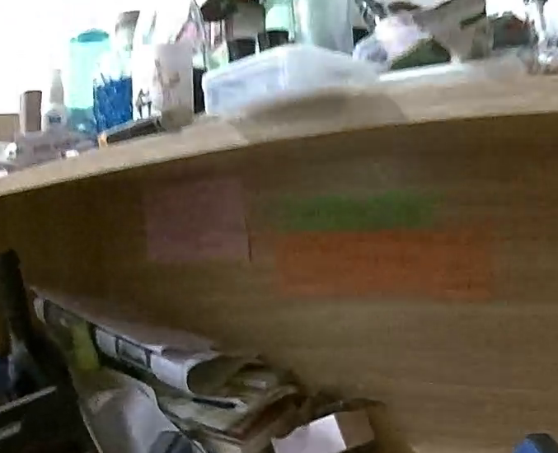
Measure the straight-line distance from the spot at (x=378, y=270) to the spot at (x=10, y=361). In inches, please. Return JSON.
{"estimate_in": 13}
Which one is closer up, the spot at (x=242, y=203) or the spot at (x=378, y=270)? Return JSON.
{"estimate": "spot at (x=378, y=270)"}
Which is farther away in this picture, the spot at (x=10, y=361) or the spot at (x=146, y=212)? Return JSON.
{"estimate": "spot at (x=146, y=212)"}
